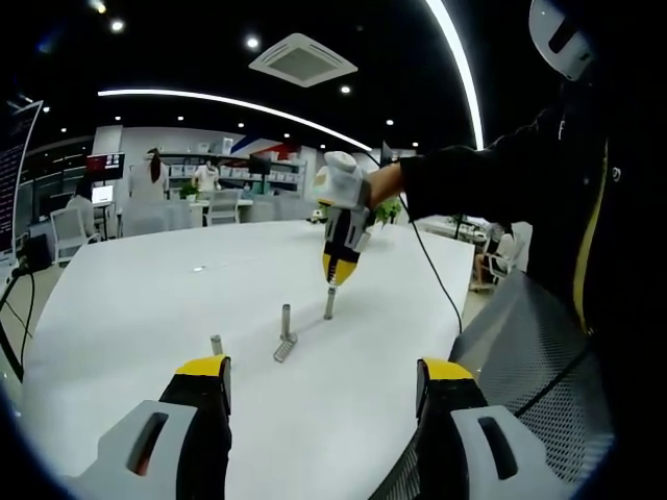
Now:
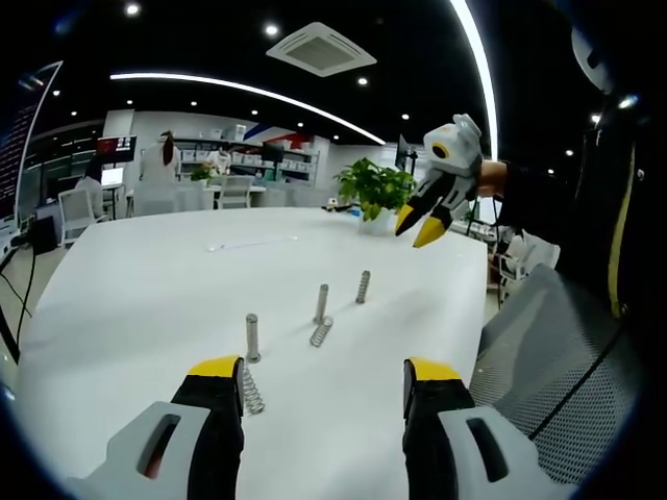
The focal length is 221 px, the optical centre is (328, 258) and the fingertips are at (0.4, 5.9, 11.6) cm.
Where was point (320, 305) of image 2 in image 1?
[284, 323]
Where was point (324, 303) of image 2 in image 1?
[288, 321]
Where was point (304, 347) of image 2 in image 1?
[270, 362]
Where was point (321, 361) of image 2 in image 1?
[288, 375]
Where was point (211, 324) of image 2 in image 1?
[190, 341]
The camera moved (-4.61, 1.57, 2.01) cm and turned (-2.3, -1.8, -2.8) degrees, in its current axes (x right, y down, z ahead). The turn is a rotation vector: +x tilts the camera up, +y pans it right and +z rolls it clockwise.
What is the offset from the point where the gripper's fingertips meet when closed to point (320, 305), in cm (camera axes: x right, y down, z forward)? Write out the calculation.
Same point in image 1: (284, 323)
Lens distortion: small
Corrected for the turn = (284, 323) rotated by (2.3, 1.8, 2.8) degrees = (289, 311)
Parallax in x = 289 - 320 = -31 px
Pixels from centre = 289 - 328 = -39 px
Depth = (focal length * move right - pixels from centre * move ahead) / parallax = (221 * (-4.61) - (-39) * 2.01) / (-31) = (-1018.81 - (-78.39)) / (-31) = -940.42 / (-31) = 30.3 cm
Right of the camera ≈ -1.2 cm
Down from the camera ≈ 6.6 cm
From the fingertips = (right, down, depth) - fingertips = (-1.2, 6.6, 30.3) - (0.4, 5.9, 11.6) = (-1.6, 0.7, 18.7) cm
Is that point where the fingertips would close? no
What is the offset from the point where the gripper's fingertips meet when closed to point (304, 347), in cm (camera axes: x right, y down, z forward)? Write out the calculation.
Same point in image 1: (270, 362)
Lens distortion: too large to triangulate
Depth ≈ 25.2 cm
Right of the camera ≈ -2.9 cm
Down from the camera ≈ 10.8 cm
From the fingertips = (right, down, depth) - fingertips = (-2.9, 10.8, 25.2) - (0.4, 5.9, 11.6) = (-3.3, 4.9, 13.6) cm
Is that point where the fingertips would close? no
